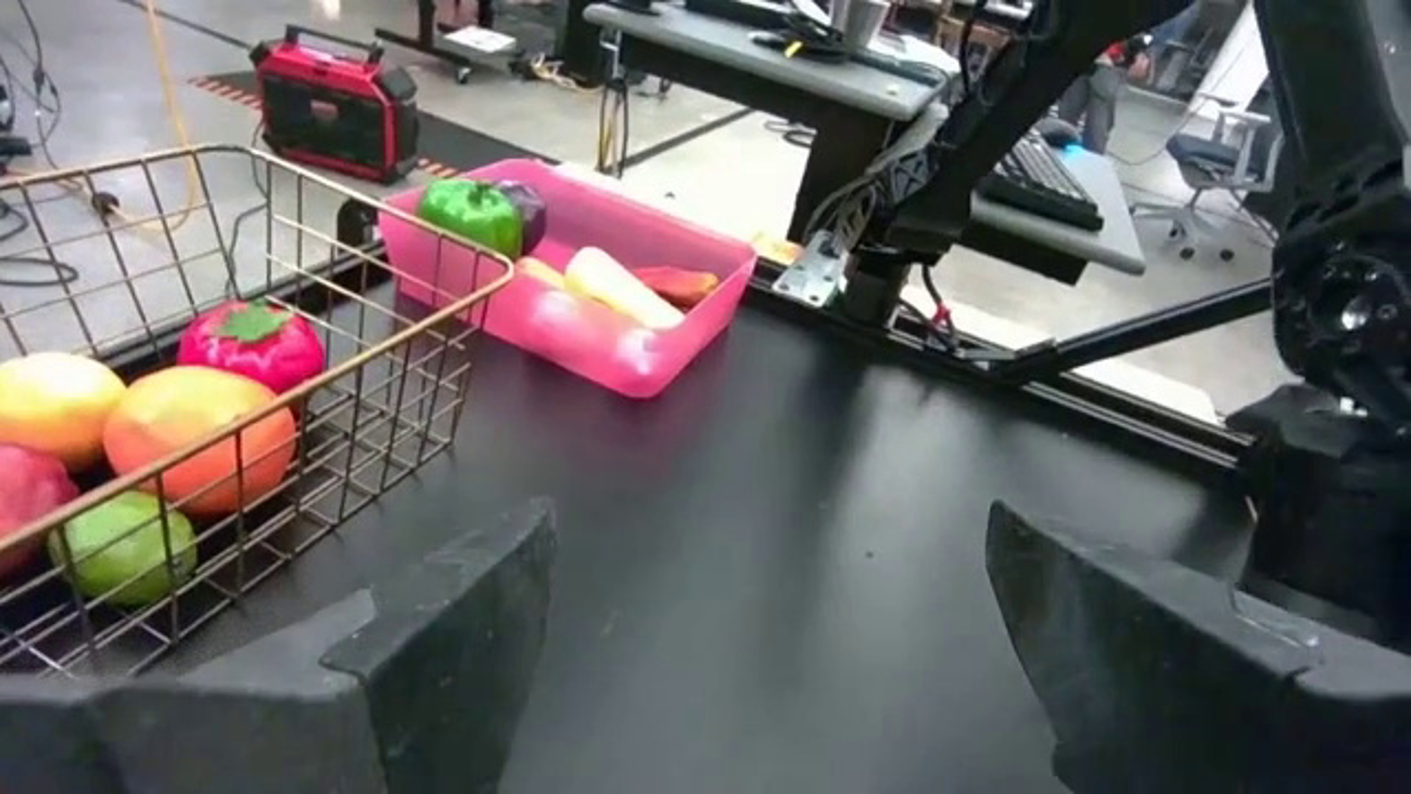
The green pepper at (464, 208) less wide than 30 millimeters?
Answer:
Nope
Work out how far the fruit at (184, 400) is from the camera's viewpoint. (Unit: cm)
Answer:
32.7 centimeters
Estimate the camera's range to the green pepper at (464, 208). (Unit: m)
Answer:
0.535 meters
